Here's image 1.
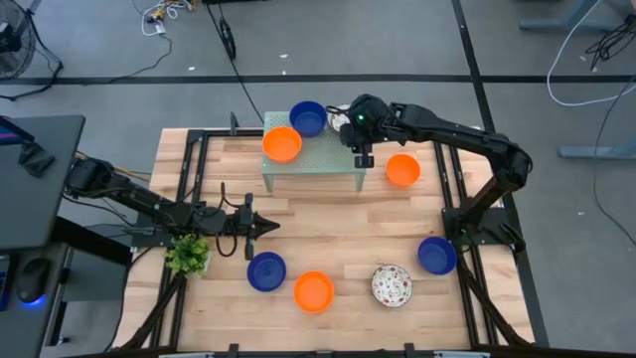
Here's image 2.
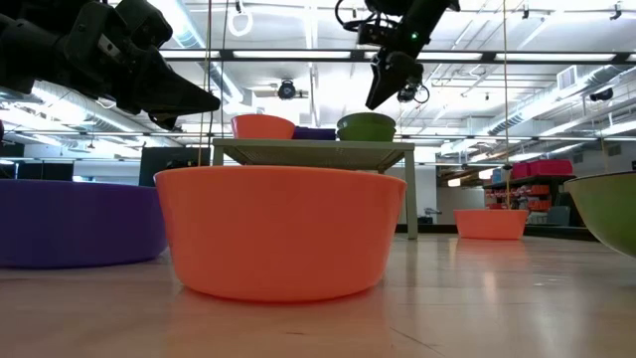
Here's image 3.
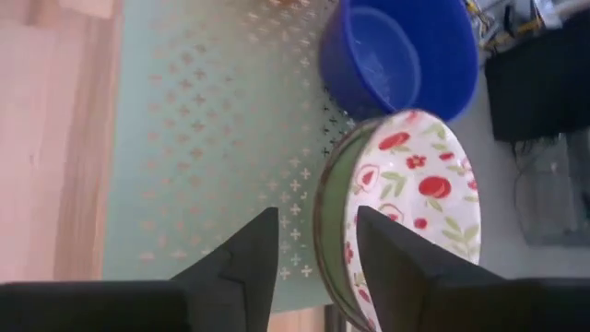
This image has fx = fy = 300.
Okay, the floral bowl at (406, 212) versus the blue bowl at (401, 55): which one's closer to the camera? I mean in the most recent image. The floral bowl.
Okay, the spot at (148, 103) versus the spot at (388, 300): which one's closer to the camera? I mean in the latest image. The spot at (388, 300).
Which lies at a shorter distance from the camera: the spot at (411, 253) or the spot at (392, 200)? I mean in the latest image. The spot at (411, 253).
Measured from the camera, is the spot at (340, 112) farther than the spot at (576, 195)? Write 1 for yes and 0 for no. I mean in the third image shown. 0
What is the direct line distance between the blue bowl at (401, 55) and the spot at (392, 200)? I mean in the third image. Roughly 12.5 cm.
